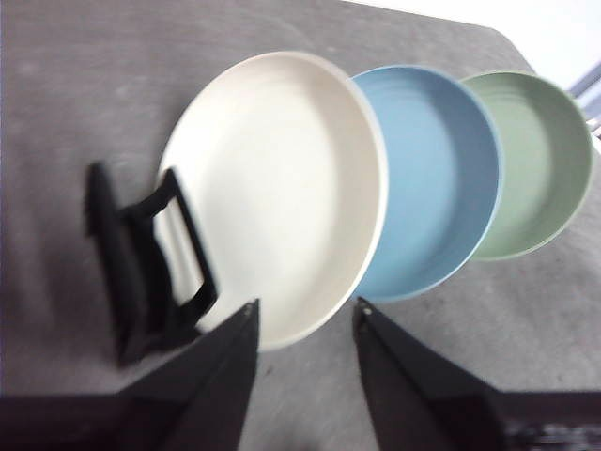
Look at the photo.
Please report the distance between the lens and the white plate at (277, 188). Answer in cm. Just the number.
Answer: 32.0
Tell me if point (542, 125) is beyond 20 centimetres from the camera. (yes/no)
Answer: yes
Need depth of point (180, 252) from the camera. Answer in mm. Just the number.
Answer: 347
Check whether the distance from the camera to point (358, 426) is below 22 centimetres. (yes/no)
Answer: no
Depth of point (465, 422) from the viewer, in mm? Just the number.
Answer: 62
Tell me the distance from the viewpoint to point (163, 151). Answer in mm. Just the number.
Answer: 424
